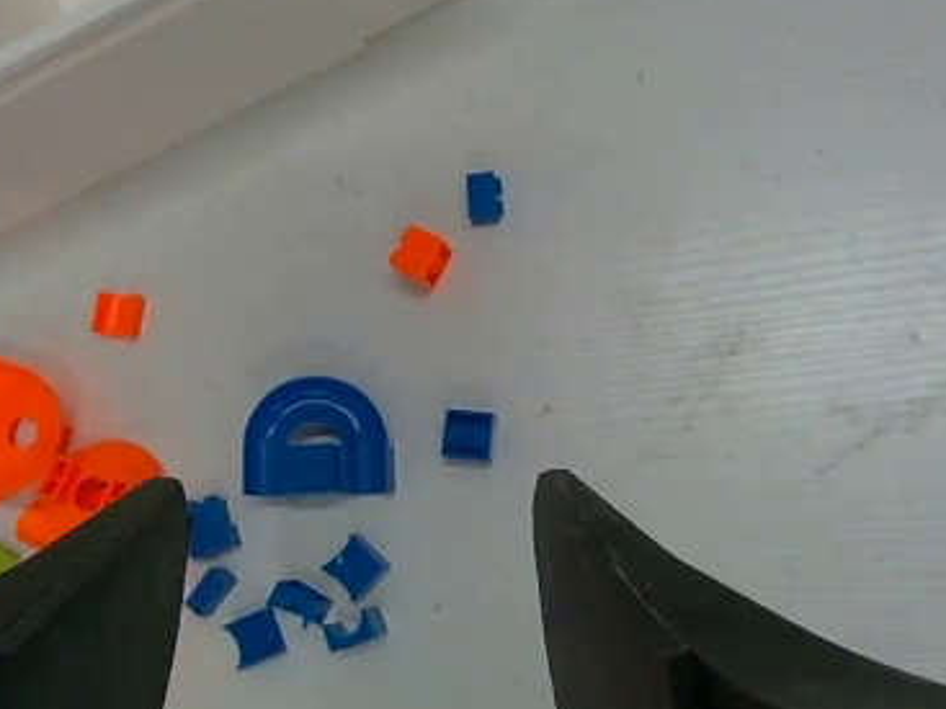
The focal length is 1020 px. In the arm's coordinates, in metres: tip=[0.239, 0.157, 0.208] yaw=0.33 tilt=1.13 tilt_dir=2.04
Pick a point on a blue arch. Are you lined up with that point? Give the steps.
Blue arch: at (346, 457)
Where the gripper would land if lowered vertically: (552, 554)
Gap right in the picture ≈ -0.065 m
Gap up in the picture ≈ 0.033 m
Picture right, in the arm's axes = (cos(yaw), sin(yaw)) = (cos(0.33), sin(0.33)) = (0.946, 0.324)
Picture up, in the arm's axes = (-sin(yaw), cos(yaw)) = (-0.324, 0.946)
Move = gap right * picture right + gap up * picture up = -0.065 * (0.946, 0.324) + 0.033 * (-0.324, 0.946) = (-0.072, 0.010) m
Goal = tip + move = (0.239, 0.157) + (-0.072, 0.010) = (0.167, 0.167) m
Length of the move = sqrt((-0.072)^2 + 0.010^2) = 0.073 m
Lined up (within 0.02 m)? 0.073 >= 0.02, so no
